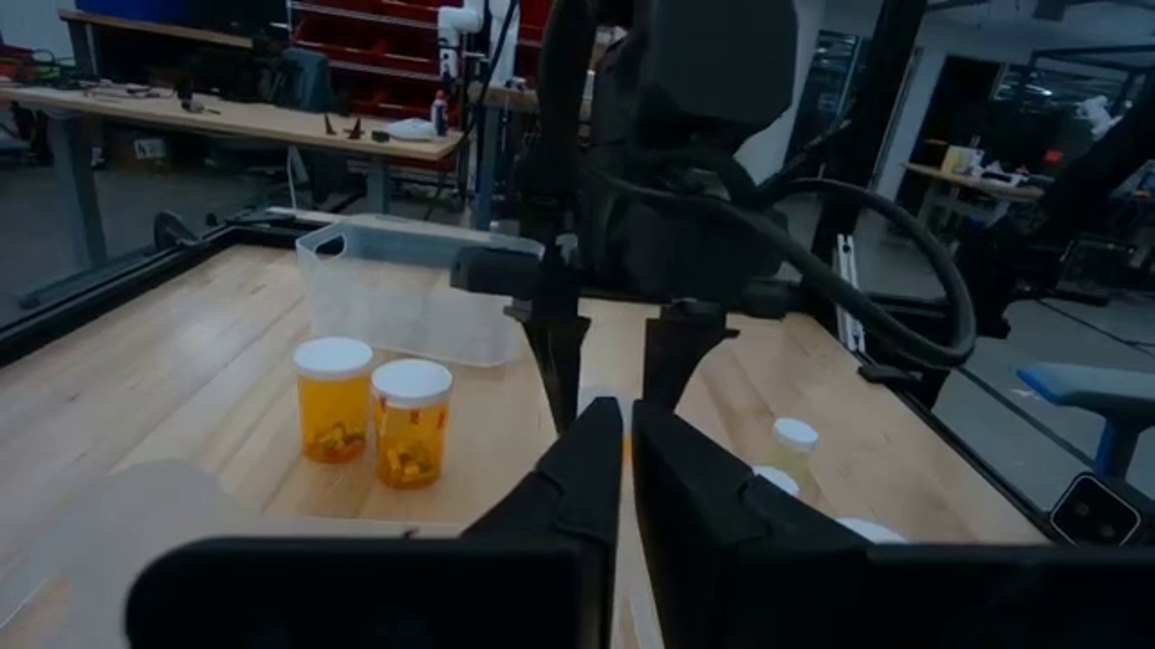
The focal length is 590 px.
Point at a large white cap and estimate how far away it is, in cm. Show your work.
Position in the image: (796, 433)
Edges: (775, 427), (816, 441)
Size in pixels = √((816 − 775)² + (441 − 427)²) = 43 px
Real size ≈ 2.5 cm
Depth = focal length × real size ÷ size in pixels = 590 × 2.5 ÷ 43 = 34.3 cm
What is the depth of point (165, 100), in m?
2.407
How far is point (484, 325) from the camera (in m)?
0.504
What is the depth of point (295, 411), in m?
0.414
